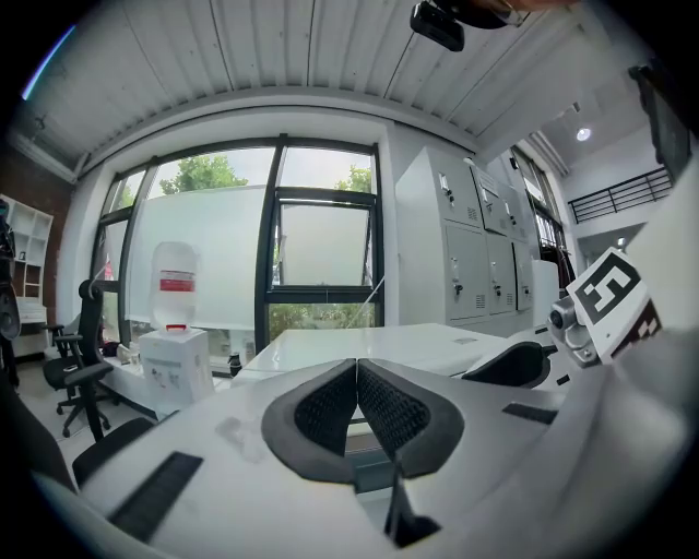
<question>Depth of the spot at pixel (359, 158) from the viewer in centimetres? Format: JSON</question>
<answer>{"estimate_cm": 143.8}</answer>
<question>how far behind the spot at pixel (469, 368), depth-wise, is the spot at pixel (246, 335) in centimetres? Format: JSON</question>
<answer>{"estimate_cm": 96.7}</answer>
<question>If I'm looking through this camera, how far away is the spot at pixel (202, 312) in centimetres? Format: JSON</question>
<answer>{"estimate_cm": 104.9}</answer>
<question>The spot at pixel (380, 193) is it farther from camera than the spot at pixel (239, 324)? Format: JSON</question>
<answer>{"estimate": true}</answer>
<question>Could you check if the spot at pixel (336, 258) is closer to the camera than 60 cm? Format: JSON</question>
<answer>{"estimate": false}</answer>
